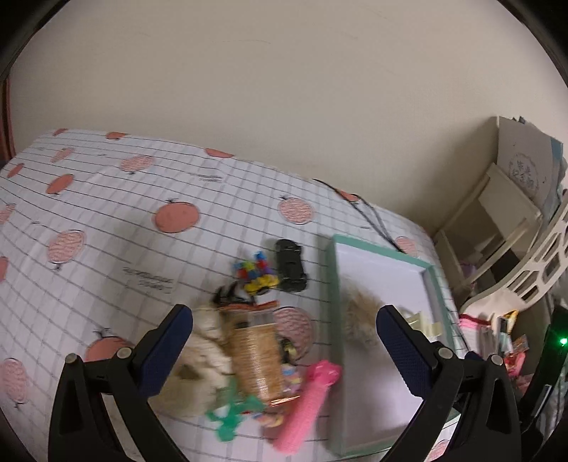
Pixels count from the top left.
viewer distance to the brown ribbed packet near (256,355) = 15.7 centimetres
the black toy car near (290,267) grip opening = 3.6 centimetres
